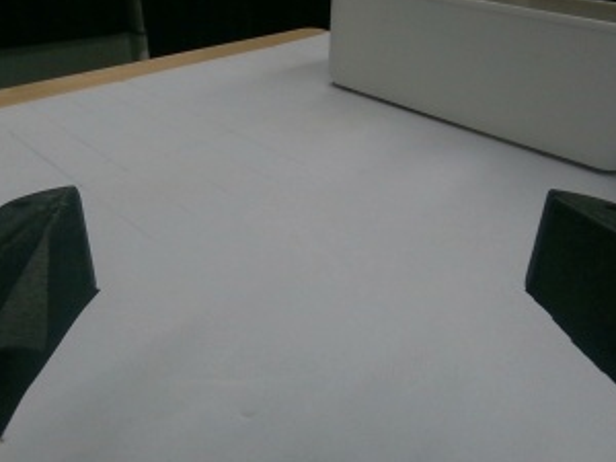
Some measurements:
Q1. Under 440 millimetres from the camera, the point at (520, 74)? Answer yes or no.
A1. yes

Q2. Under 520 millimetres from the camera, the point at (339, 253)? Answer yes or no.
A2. yes

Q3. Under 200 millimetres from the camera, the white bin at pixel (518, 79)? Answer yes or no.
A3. no

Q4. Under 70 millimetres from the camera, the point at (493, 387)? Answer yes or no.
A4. no

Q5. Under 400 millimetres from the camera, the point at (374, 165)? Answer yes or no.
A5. yes

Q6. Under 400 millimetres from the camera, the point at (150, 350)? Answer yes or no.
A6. yes

